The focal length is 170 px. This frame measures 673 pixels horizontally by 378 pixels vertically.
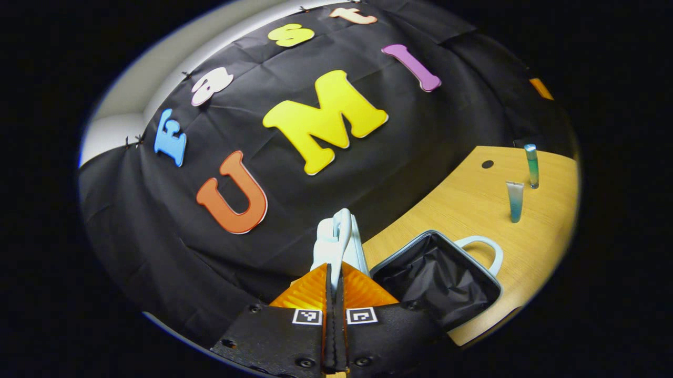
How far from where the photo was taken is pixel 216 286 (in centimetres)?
52.3

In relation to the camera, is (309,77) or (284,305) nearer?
(284,305)

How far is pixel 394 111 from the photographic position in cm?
49.5

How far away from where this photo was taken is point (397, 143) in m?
0.516

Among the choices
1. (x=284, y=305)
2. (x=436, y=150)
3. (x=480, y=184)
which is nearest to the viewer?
(x=284, y=305)

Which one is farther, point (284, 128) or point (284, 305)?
point (284, 128)

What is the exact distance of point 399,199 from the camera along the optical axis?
0.554 m

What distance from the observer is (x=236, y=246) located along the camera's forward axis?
0.573 metres

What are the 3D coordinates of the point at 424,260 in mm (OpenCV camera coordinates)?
(222, 195, 345)

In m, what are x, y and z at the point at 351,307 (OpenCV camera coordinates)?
(0.009, 0.072, 0.072)

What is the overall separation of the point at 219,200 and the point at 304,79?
1.983 feet

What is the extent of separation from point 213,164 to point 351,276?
2.171ft

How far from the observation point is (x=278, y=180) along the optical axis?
0.534m

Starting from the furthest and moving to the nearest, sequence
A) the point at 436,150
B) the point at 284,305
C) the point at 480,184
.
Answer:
the point at 436,150
the point at 480,184
the point at 284,305

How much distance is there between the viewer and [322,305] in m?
0.073

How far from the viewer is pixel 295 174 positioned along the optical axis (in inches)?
20.90

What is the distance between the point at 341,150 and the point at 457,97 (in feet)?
1.970

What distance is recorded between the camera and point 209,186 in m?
0.534

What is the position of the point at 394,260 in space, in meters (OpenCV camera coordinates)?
(0.143, 0.192, 0.363)

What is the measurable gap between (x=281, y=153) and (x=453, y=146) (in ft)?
2.113

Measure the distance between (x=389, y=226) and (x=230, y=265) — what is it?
0.711 meters

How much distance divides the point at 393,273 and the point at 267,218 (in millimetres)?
453
